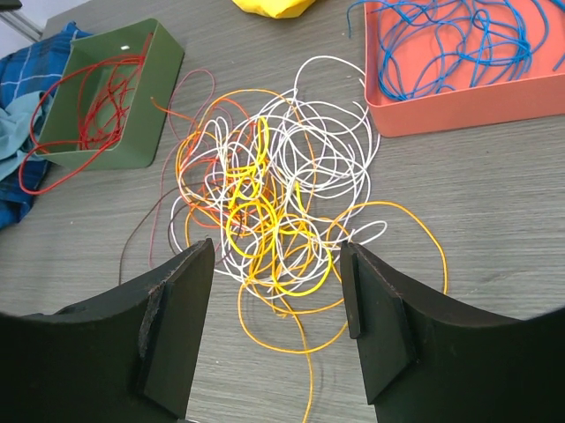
(1) In 3D, how far are the fingertips from the green tray @ (151, 106) in millimetres? Answer in a sentence.
Solution: I estimate 395 millimeters.
(2) Estimate the distance between the camera and the orange tray @ (459, 97). (Unit: millimetres) Tell me briefly.
Solution: 273 millimeters.
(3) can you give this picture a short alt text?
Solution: a robot gripper reaches over a tangle of colorful strings on a gray table, with sorting bins nearby.
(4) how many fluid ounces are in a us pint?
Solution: there are 16 us fluid ounces in a us pint.
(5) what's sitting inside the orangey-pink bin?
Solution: blue strings
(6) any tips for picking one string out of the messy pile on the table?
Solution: pull slowly so it doesn't knot
